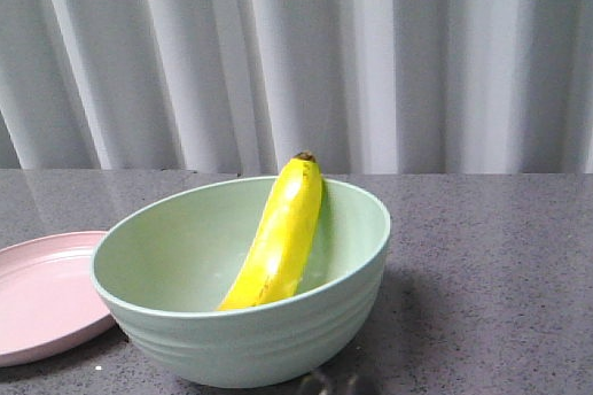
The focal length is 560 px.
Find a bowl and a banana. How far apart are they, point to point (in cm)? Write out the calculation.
Bowl: at (165, 265), depth ≈ 43.2 cm
Banana: at (271, 273), depth ≈ 40.0 cm
Difference across the image ≈ 8.4 cm
Depth difference = 43.2 − 40.0 = 3.2 cm
Distance = √(difference across the image² + depth difference²) = √(8.4² + 3.2²) = 9.0 cm
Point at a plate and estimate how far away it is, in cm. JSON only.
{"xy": [31, 302], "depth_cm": 49.7}
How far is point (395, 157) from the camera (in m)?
0.703
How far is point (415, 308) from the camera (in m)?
0.445
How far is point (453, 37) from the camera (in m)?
0.633
